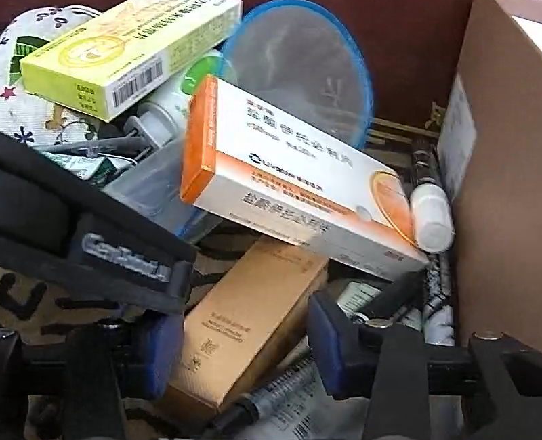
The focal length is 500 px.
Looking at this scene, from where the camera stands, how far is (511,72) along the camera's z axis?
0.187 metres

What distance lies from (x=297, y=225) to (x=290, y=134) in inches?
1.84

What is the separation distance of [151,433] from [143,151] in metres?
0.161

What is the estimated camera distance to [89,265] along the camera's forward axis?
0.275 ft

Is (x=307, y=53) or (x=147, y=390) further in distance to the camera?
(x=307, y=53)

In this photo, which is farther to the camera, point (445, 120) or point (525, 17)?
point (445, 120)

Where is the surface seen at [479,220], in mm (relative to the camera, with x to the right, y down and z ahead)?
(89, 1, 205)

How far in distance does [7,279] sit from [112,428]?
0.525 feet

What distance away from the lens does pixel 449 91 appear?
31.4 cm

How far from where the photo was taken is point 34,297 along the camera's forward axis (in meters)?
0.191

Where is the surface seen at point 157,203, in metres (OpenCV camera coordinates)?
(-0.048, -0.007, 0.213)

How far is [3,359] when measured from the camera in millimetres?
76

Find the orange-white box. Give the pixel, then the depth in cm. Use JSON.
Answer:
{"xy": [288, 176], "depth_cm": 19.6}

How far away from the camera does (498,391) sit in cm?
7.2

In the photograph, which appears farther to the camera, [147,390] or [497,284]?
[497,284]

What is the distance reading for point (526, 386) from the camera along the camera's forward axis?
80 millimetres

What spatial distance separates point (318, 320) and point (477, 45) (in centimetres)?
20.1

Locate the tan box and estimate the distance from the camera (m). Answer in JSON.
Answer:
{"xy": [248, 318], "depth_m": 0.173}

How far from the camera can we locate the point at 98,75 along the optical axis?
0.220 meters
